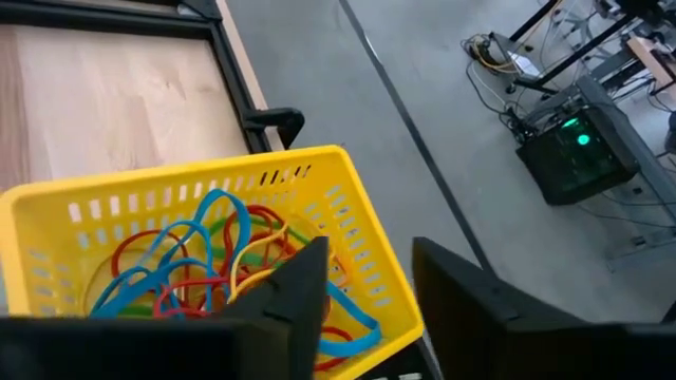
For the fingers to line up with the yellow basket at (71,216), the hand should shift one hundred seventeen millimetres to the left.
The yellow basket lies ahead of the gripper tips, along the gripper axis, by twenty-seven millimetres.
